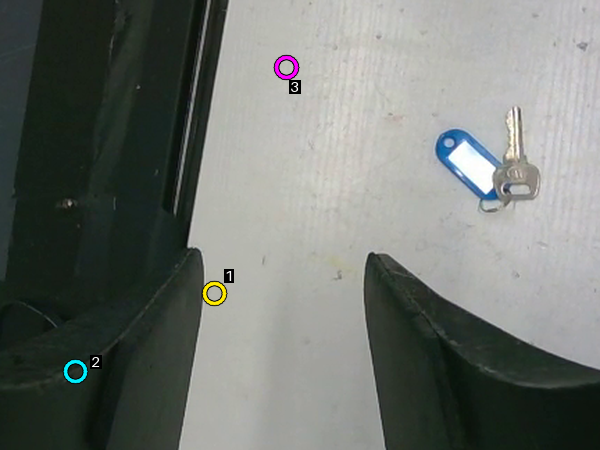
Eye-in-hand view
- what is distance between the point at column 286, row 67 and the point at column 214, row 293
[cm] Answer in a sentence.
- Measured in 3D, the distance from the point at column 286, row 67 to the point at column 214, row 293 is 15.6 centimetres.
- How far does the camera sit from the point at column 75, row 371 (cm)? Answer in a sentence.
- Seen from the camera, the point at column 75, row 371 lies at a depth of 6.8 centimetres.
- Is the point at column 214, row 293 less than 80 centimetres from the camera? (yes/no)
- yes
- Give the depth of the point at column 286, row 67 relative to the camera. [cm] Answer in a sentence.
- As far as I can tell, the point at column 286, row 67 is 35.1 centimetres from the camera.
